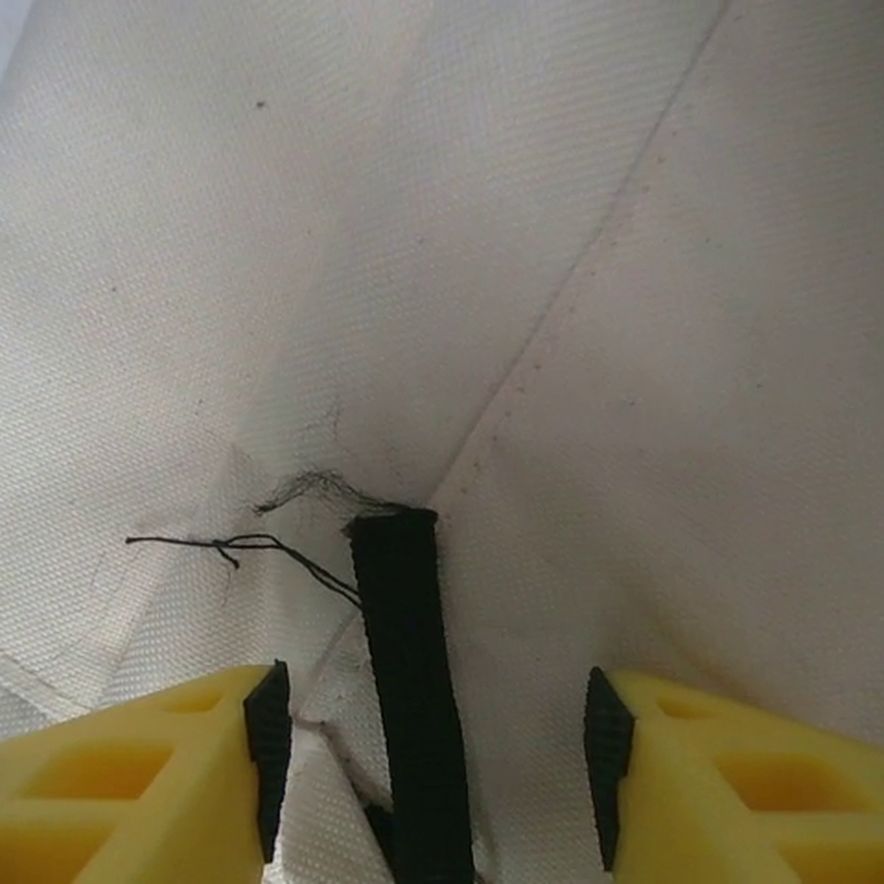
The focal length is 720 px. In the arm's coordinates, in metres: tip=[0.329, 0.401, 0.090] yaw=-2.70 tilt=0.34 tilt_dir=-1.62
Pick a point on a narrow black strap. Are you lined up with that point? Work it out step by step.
Narrow black strap: at (402, 645)
Where the gripper would land: (432, 679)
Gap right in the image ~ -0.003 m
Gap up in the image ~ 0.005 m
Image right, in the arm's axes = (cos(yaw), sin(yaw)) = (cos(-2.70), sin(-2.70)) = (-0.904, -0.427)
Image up, in the arm's axes = (-sin(yaw), cos(yaw)) = (0.427, -0.904)
Move = gap right * image right + gap up * image up = -0.003 * (-0.904, -0.427) + 0.005 * (0.427, -0.904) = (0.005, -0.003) m
New position = tip + move = (0.329, 0.401) + (0.005, -0.003) = (0.334, 0.398) m
Distance to move = sqrt(0.005**2 + (-0.003)**2) = 0.006 m
Lined up (within 0.02 m)? 0.006 < 0.02, so yes
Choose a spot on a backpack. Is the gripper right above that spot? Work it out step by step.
Backpack: at (728, 332)
Where the gripper would land: (432, 679)
Gap right in the image ~ 0.037 m
Gap up in the image ~ 0.048 m
Image right, in the arm's axes = (cos(yaw), sin(yaw)) = (cos(-2.70), sin(-2.70)) = (-0.904, -0.427)
Image up, in the arm's axes = (-sin(yaw), cos(yaw)) = (0.427, -0.904)
Move = gap right * image right + gap up * image up = 0.037 * (-0.904, -0.427) + 0.048 * (0.427, -0.904) = (-0.013, -0.059) m
New position = tip + move = (0.329, 0.401) + (-0.013, -0.059) = (0.316, 0.342) m
Distance to move = sqrt((-0.013)**2 + (-0.059)**2) = 0.060 m
Lined up (within 0.02 m)? 0.060 >= 0.02, so no
